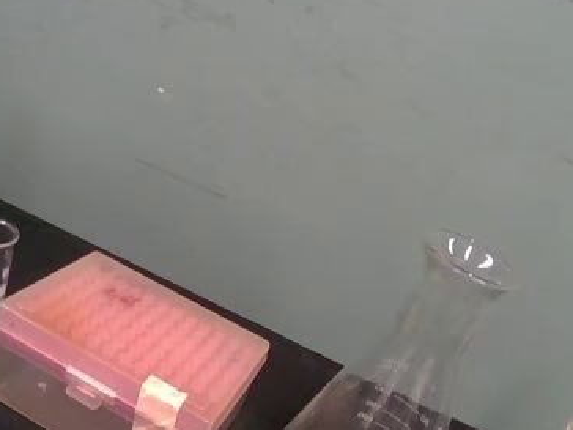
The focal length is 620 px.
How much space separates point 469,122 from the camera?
2.005 ft

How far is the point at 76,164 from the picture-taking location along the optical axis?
0.744 metres

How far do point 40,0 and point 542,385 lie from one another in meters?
0.693

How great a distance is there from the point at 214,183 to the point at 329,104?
15.8 centimetres

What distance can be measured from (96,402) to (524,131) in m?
0.480

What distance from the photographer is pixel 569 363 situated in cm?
64.3

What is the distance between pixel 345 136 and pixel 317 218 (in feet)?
0.309

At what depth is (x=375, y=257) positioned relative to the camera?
26.45 inches

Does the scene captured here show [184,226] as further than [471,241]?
Yes

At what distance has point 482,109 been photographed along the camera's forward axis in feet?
1.985

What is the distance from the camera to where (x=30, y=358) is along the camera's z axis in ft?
0.894

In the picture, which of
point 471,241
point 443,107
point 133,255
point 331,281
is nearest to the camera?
point 471,241

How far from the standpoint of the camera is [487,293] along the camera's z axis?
255 mm

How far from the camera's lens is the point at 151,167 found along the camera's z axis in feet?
2.352

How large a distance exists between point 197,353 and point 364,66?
40.6 centimetres

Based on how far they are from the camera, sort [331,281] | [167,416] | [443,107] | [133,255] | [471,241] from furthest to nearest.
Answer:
1. [133,255]
2. [331,281]
3. [443,107]
4. [471,241]
5. [167,416]

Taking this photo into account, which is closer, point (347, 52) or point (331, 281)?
point (347, 52)

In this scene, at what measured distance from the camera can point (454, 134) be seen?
618 mm

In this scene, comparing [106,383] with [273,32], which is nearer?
[106,383]

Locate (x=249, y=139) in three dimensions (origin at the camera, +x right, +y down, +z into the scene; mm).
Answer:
(-41, -81, 676)

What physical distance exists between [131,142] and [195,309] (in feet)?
1.408

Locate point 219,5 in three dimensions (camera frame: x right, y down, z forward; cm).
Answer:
(-7.0, -21.6, 64.6)

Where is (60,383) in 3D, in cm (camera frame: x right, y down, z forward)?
(-10.3, 7.7, 27.2)
